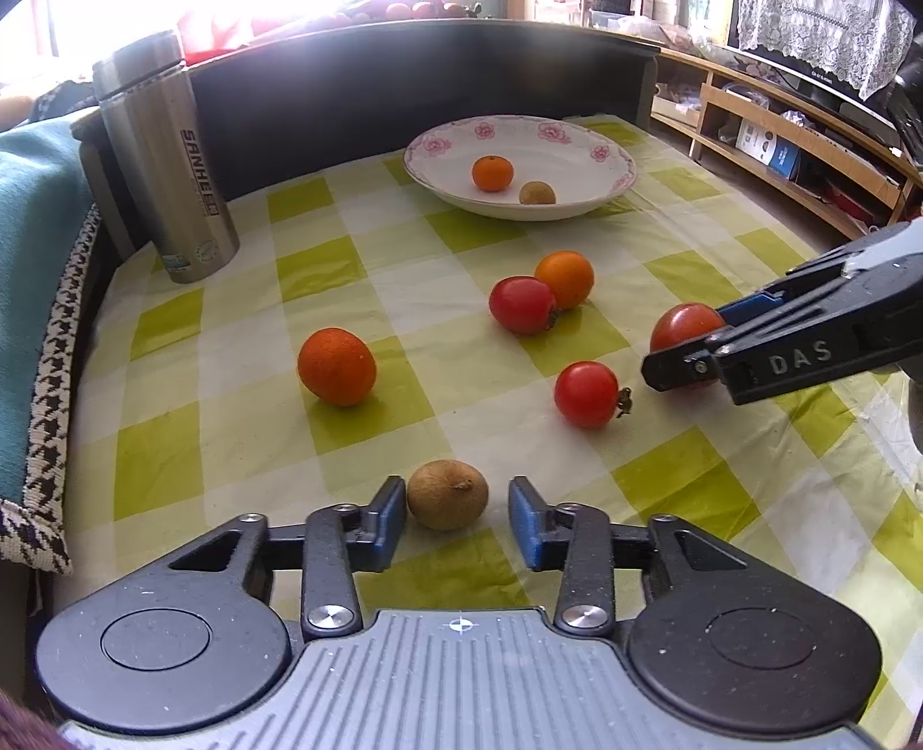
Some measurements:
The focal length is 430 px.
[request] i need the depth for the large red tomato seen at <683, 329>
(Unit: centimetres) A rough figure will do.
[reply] 18 centimetres.
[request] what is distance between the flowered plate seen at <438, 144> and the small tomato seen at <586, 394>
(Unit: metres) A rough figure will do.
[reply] 0.27 metres.
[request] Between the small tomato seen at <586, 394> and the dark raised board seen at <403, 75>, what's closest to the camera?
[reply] The small tomato.
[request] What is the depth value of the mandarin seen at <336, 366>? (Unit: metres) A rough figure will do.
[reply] 0.17 metres.
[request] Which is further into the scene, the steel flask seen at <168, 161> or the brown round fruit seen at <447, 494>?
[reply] The steel flask.
